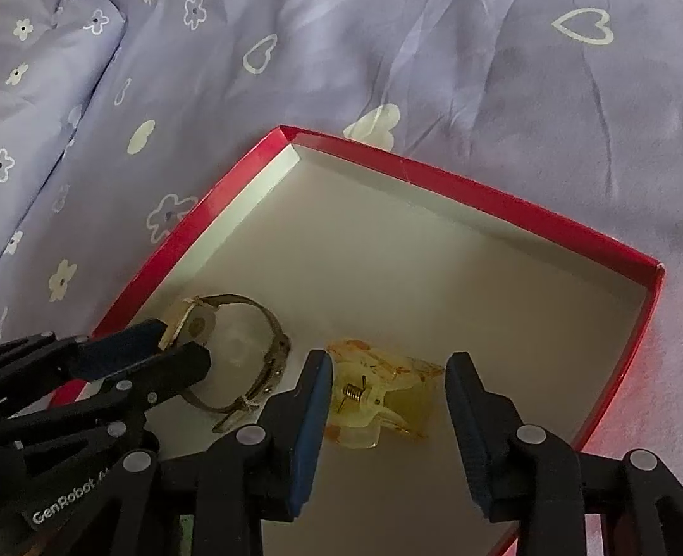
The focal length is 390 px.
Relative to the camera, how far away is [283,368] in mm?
162

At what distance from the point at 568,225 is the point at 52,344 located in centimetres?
22.7

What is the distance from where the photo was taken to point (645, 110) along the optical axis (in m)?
0.125

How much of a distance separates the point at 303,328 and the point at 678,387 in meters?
0.150

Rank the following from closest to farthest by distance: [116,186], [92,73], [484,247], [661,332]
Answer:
[661,332] < [484,247] < [116,186] < [92,73]

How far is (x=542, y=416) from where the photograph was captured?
10.8 cm

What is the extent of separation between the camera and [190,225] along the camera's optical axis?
21.0cm

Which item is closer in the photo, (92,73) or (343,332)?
(343,332)

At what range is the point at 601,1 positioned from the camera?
0.149 m

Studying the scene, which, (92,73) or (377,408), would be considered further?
(92,73)

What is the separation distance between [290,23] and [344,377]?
0.886ft

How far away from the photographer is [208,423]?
16.3 cm

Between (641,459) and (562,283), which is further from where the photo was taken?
(562,283)

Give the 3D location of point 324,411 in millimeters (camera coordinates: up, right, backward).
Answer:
(-35, -5, -98)

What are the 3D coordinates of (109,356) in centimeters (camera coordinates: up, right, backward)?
(-3.9, -11.5, -16.5)

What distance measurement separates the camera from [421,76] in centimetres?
20.4

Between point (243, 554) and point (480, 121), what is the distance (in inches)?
7.67

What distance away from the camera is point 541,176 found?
0.146m

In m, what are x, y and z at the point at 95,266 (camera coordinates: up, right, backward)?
(0.006, -0.196, -0.264)

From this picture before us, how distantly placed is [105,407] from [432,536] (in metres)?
0.118

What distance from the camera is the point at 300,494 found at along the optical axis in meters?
0.069

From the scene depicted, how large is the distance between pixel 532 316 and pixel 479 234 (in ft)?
0.136

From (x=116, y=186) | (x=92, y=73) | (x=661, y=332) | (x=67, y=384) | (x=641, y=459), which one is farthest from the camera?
(x=92, y=73)
